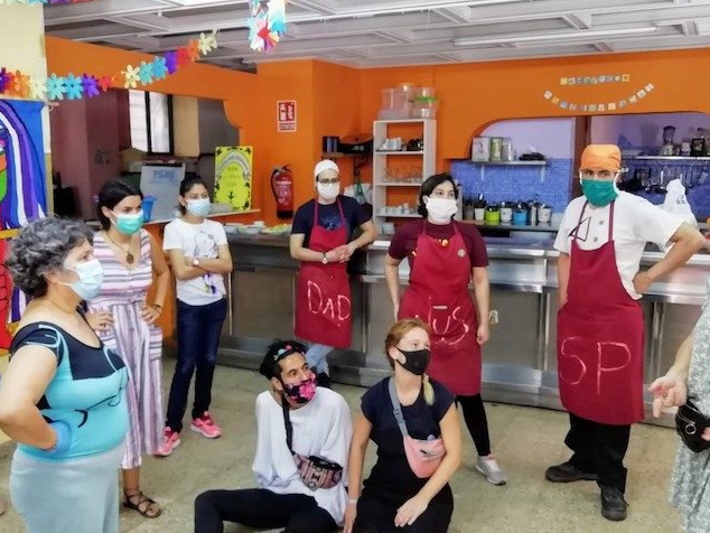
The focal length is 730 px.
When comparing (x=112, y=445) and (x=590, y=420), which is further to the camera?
(x=590, y=420)

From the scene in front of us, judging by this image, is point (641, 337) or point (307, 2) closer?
point (641, 337)

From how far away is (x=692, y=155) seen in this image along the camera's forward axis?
7125 millimetres

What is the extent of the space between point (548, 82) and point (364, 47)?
2.00 meters

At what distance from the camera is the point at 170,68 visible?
3339mm

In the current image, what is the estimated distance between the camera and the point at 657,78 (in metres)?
6.83

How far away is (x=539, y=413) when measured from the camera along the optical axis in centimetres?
447

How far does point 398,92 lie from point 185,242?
4.62m

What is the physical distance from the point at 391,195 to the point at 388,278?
4.49 m

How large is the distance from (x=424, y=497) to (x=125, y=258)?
1.55 meters

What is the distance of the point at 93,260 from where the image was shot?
74.5 inches

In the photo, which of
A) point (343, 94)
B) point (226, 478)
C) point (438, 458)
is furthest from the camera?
point (343, 94)

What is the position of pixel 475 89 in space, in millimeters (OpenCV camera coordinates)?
(1239, -1829, 7587)

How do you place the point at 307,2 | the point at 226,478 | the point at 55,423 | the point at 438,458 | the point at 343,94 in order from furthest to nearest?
the point at 343,94
the point at 307,2
the point at 226,478
the point at 438,458
the point at 55,423

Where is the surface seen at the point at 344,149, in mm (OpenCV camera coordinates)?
(-114, -1218, 7602)

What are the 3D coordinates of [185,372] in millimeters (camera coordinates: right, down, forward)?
(-899, 561, 3806)

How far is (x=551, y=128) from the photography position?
8.38m

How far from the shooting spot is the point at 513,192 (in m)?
8.03

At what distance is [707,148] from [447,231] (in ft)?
15.6

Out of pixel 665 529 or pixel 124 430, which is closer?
pixel 124 430

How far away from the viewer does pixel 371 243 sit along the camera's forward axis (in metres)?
4.59

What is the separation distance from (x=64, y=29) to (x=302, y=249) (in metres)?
2.59

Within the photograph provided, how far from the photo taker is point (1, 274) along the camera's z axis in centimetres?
358
